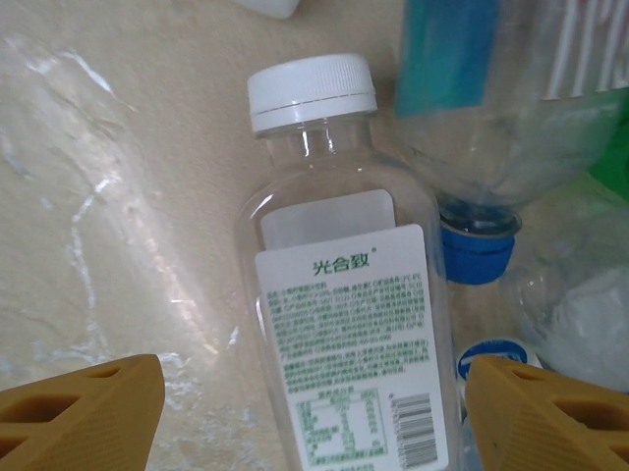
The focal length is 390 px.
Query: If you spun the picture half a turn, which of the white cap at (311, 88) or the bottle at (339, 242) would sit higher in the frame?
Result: The bottle
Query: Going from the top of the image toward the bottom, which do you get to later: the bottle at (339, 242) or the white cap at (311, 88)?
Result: The bottle
